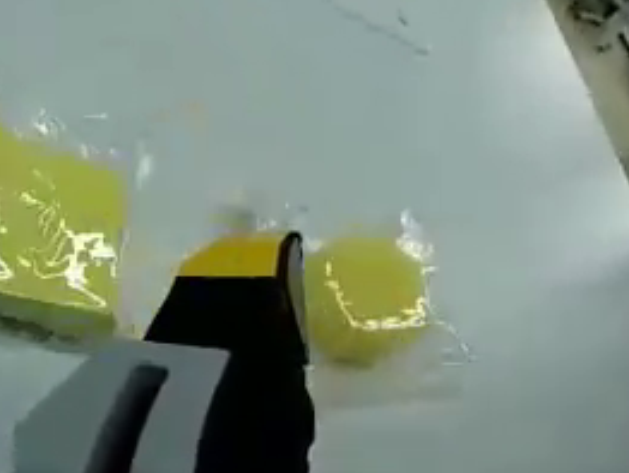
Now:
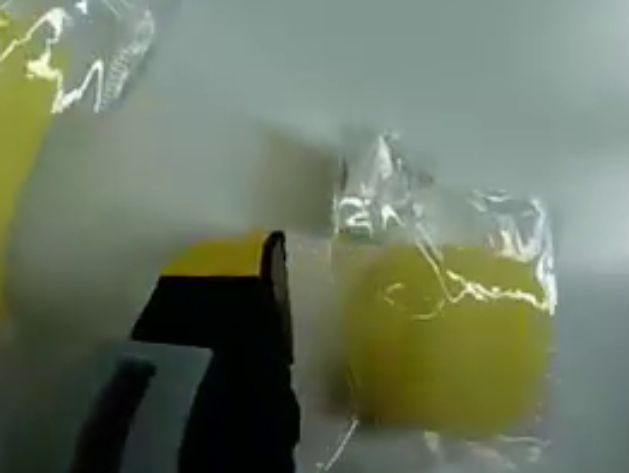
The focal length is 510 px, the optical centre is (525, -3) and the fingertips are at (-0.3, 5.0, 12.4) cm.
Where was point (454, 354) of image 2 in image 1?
[346, 326]
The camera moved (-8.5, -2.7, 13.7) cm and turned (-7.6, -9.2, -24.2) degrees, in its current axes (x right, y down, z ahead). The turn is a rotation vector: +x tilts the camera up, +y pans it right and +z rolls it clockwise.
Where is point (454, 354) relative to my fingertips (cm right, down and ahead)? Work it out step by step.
Match in image 1: (346, 326)
Lens distortion: too large to triangulate
Depth by eye ≈ 13.0 cm
Right of the camera ≈ -2.2 cm
Down from the camera ≈ 11.2 cm
From the fingertips = (right, down, depth) - fingertips = (-2.2, 11.2, 13.0) - (-0.3, 5.0, 12.4) = (-1.9, 6.2, 0.6) cm
Would the fingertips close on that exact spot? no
